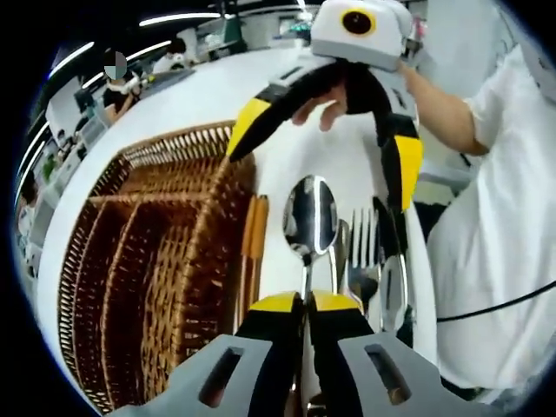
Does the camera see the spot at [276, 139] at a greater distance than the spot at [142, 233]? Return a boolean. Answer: true
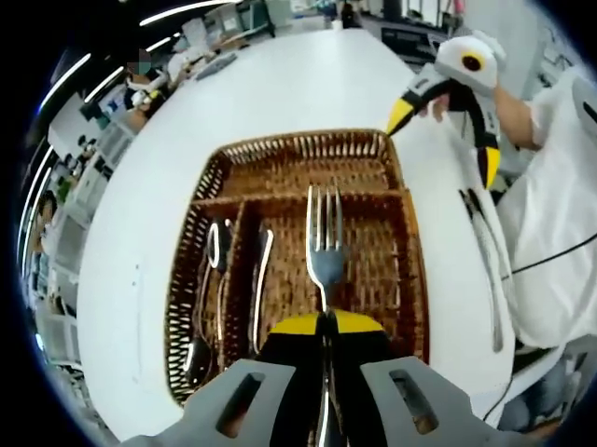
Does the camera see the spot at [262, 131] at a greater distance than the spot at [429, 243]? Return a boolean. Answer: true
